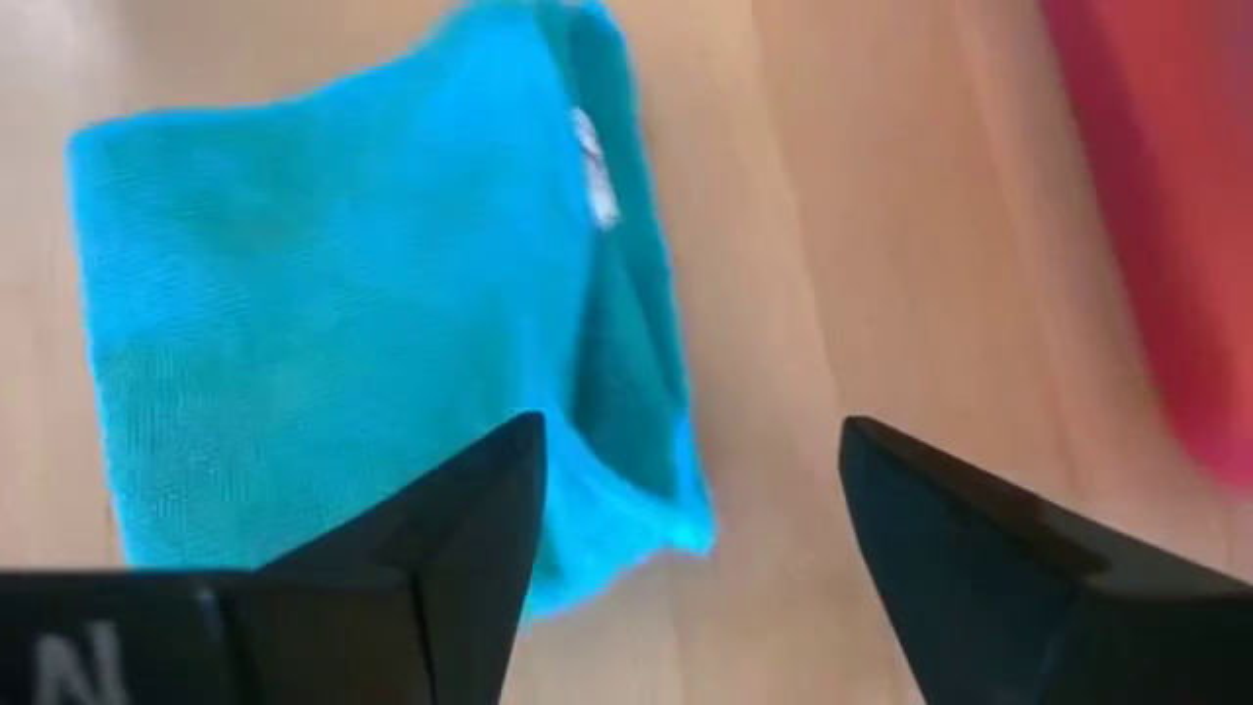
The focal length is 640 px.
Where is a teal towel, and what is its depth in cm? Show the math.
Pixel: (376, 271)
Edge pixels: (95, 382), (668, 281)
Size in pixels = sqrt((668 - 95)^2 + (382 - 281)^2) = 582 px
Real size ≈ 14.3 cm
Depth = focal length * real size / size in pixels = 640 * 14.3 / 582 = 15.7 cm
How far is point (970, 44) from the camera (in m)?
0.162
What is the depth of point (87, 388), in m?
0.182
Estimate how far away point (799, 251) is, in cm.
16.1
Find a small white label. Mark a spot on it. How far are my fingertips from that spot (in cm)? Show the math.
Where the fingertips would meet: at (683, 461), depth ≈ 10.9 cm
Small white label: at (611, 218), depth ≈ 15.5 cm
Forward = object depth - fingertip depth = 15.5 - 10.9 = 4.6 cm
Right of the fingertips ≈ -1.3 cm
Down from the fingertips ≈ -5.2 cm
Total distance = sqrt(forward^2 + right^2 + down^2) = sqrt(4.6^2 + (-1.3)^2 + (-5.2)^2) = 7.1 cm
